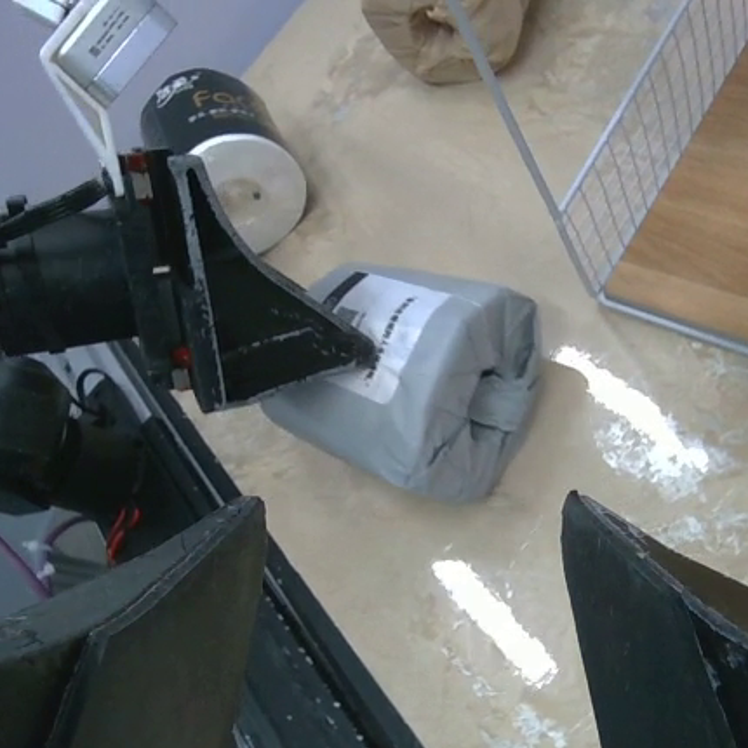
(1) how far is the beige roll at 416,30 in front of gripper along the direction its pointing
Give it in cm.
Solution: It's 41.8cm.
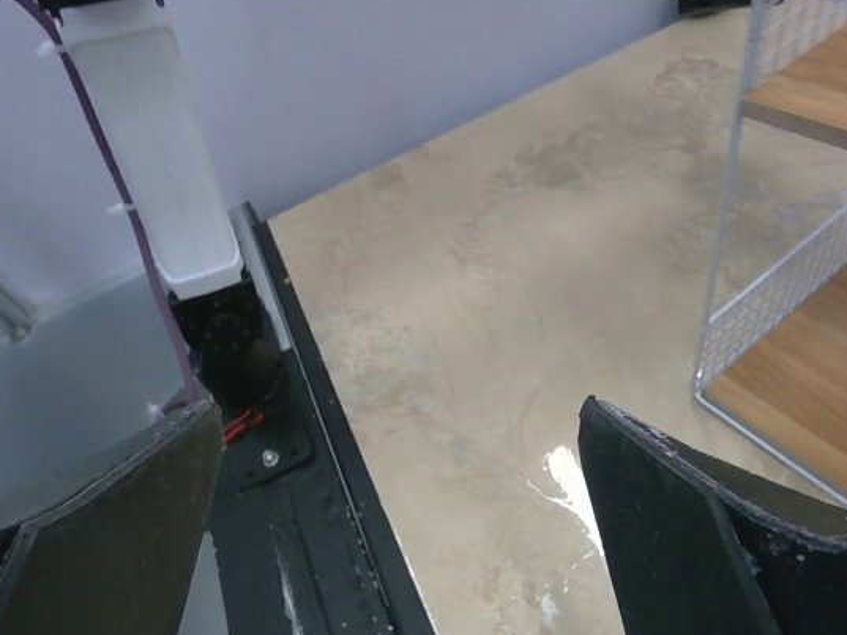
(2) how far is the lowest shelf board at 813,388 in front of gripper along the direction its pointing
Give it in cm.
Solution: It's 16.0cm.
